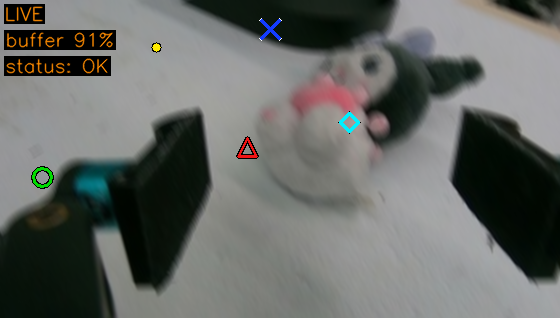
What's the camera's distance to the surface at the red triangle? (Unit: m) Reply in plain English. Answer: I'd say 0.20 metres.
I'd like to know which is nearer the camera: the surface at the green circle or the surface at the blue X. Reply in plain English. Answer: The surface at the green circle is nearer the lens.
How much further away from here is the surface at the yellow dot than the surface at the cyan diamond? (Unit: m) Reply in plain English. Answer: Estimated 0.10 metres.
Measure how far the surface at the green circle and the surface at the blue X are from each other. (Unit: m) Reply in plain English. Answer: Estimated: 0.17 metres.
